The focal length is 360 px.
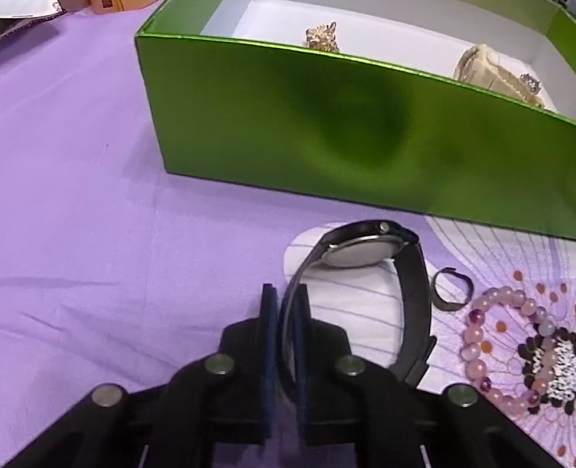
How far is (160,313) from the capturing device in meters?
0.128

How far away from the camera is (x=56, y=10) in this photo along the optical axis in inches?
7.74

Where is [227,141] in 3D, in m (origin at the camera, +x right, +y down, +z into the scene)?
(-0.024, -0.036, 0.137)

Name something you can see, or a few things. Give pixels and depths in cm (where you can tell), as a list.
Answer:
- pink bead bracelet [506, 341]
- black watch [362, 250]: 13.0 cm
- green box [400, 135]: 12.2 cm
- small dark ring [450, 300]

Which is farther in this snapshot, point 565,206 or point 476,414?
point 565,206

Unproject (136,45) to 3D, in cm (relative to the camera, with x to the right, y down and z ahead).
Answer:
(-5.1, -6.2, 10.1)

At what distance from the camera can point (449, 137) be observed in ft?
0.391

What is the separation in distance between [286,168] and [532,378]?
146 mm

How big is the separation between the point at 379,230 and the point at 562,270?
4.88 inches

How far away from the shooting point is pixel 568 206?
0.141 metres

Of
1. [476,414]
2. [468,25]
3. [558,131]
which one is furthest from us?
[468,25]

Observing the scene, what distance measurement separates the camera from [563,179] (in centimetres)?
12.5

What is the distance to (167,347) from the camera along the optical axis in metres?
0.122

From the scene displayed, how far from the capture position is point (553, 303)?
14.5 cm

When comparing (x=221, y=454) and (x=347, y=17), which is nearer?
(x=221, y=454)

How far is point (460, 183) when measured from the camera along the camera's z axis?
0.140 meters

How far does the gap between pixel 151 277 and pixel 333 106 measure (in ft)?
0.307

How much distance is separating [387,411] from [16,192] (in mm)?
185
